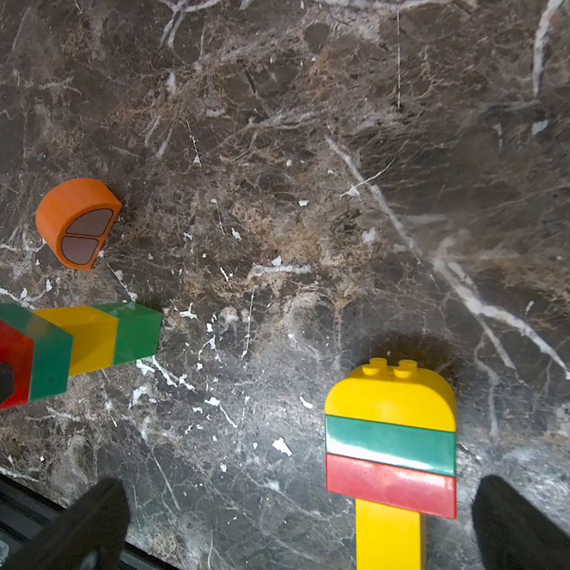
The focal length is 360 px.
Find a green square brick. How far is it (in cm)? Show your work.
Position in the image: (51, 351)
Endpoints: (17, 304), (63, 392)
Apparent size = sqrt((63 - 17)^2 + (392 - 304)^2) = 99 px
Actual size ≈ 5.7 cm
Depth = focal length * actual size / apparent size = 360 * 5.7 / 99 = 20.7 cm
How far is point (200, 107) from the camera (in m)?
0.26
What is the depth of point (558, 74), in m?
0.17
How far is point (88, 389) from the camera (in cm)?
31.7
